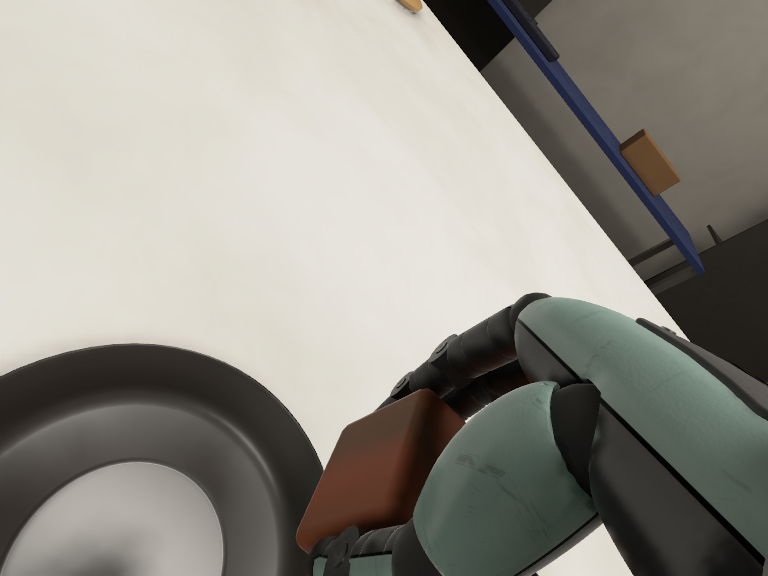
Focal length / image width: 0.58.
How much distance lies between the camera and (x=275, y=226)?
45.0 cm

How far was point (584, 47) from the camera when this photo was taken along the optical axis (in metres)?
3.57

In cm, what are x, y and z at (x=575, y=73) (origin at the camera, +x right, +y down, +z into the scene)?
(155.5, -174.2, 366.9)

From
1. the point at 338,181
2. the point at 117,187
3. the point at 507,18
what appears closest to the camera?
the point at 117,187

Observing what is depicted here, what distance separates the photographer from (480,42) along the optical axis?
3.32 m

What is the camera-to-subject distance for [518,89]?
3888 mm

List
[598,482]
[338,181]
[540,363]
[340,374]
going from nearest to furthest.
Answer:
[598,482] < [540,363] < [340,374] < [338,181]

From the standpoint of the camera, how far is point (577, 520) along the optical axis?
2.73 inches

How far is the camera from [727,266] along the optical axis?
10.565 ft

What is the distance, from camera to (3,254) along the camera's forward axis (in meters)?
0.28

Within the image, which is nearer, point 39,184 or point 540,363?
point 540,363

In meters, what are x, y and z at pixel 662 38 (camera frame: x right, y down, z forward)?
(2.066, -1.851, 3.352)

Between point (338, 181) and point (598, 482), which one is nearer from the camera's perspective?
point (598, 482)

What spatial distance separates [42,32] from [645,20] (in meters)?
4.11

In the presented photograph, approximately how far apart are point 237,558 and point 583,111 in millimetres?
3093

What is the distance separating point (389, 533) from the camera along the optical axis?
3.79 inches

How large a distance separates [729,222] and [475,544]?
459.3 centimetres

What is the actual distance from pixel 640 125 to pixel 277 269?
4.09m

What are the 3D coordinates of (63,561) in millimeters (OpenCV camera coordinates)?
(-157, 134, 221)

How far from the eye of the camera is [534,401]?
0.07m

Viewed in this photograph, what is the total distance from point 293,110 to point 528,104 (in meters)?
3.85

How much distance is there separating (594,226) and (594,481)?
1486 millimetres

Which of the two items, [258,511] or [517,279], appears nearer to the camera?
[258,511]
